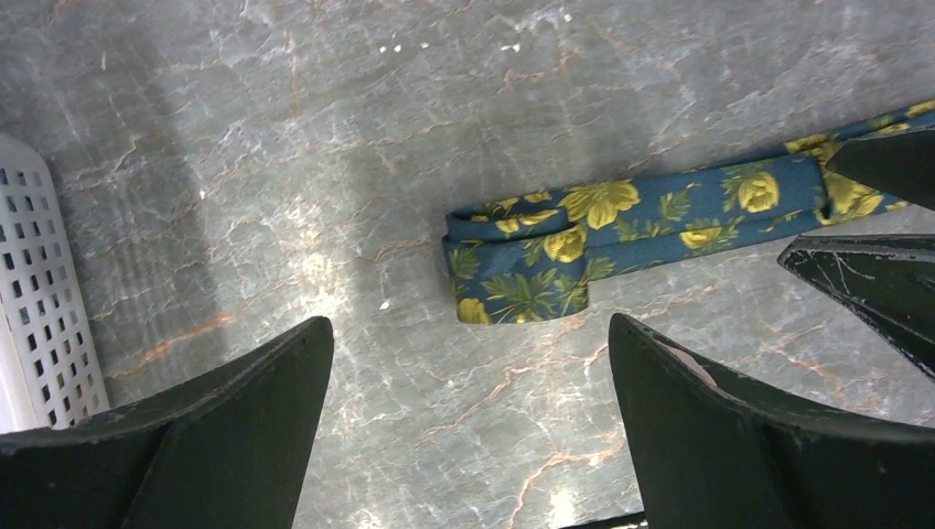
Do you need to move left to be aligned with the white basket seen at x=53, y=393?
Yes
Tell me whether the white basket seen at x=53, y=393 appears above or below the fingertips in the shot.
Below
